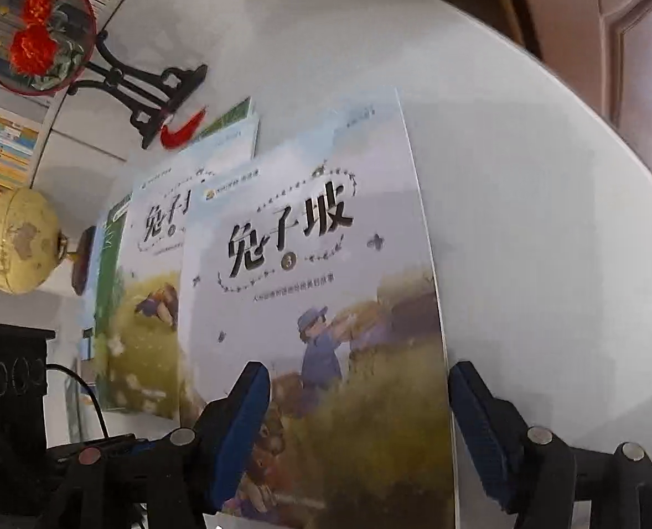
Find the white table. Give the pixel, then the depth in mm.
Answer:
(572, 249), 104 mm

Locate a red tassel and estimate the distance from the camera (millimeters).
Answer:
(185, 127), 360 millimeters

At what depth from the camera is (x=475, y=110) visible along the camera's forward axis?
145 millimetres

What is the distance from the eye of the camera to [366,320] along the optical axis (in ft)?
0.475

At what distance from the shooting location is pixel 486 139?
138 mm

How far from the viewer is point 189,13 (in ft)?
1.231

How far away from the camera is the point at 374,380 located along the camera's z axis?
13.5cm

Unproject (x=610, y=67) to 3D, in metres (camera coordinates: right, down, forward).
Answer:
(0.227, -0.168, 0.170)

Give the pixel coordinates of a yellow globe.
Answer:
(19,240)

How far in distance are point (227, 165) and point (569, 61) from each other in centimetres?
26.6

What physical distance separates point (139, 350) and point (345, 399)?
185 millimetres

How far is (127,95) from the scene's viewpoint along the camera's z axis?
39.0 cm

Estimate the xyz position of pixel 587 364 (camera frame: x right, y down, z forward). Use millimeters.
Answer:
(92, 35, 91)

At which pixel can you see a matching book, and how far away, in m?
[151,287], 0.246 m

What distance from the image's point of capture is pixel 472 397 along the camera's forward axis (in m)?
0.087

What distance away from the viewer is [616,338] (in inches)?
3.39

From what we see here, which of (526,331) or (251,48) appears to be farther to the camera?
(251,48)

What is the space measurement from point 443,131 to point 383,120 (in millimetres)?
38

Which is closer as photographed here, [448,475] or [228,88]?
[448,475]

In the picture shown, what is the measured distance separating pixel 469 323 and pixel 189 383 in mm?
167

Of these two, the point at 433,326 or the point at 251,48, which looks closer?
the point at 433,326
